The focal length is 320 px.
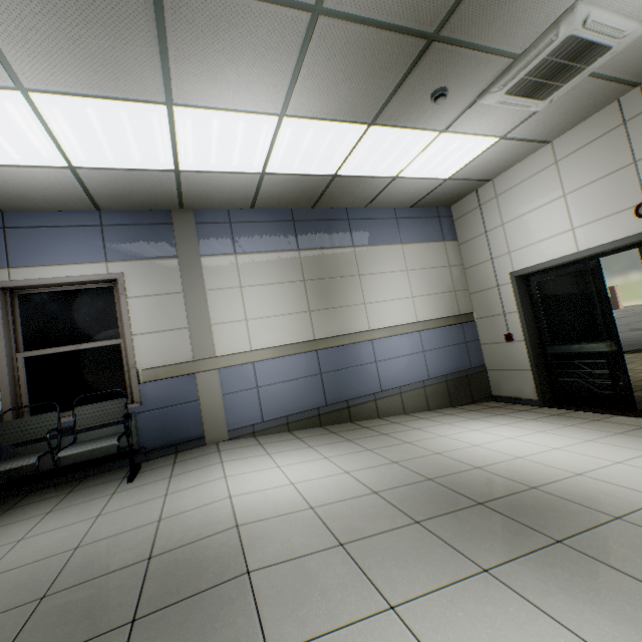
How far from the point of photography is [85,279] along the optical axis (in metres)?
4.06

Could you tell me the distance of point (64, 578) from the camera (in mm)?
1818

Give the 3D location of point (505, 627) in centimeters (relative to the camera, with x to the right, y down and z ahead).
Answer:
(67, 112, 117)

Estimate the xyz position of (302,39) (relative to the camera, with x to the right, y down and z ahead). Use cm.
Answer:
(-14, -209, 239)

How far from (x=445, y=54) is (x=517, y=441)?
12.4 feet

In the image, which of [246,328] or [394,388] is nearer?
[246,328]

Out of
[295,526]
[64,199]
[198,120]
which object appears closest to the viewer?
[295,526]

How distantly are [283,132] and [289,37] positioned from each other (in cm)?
103

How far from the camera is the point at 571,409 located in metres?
4.85

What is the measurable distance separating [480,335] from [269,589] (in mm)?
5868

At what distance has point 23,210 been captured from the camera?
12.8 ft

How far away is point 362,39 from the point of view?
97.5 inches

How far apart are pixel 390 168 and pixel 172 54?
2.98 meters

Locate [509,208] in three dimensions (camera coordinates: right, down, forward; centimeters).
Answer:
(312, -187, 532)

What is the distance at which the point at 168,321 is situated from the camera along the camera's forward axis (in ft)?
14.3

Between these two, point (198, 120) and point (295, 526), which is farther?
point (198, 120)

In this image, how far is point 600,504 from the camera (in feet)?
6.59

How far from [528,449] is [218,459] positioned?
320 centimetres

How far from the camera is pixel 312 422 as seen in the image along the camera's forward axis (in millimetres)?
4848

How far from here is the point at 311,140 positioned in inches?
141

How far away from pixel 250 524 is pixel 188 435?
256 centimetres

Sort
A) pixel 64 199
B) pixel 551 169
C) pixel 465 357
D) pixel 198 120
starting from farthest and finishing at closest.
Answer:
pixel 465 357, pixel 551 169, pixel 64 199, pixel 198 120

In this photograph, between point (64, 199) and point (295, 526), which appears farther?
point (64, 199)
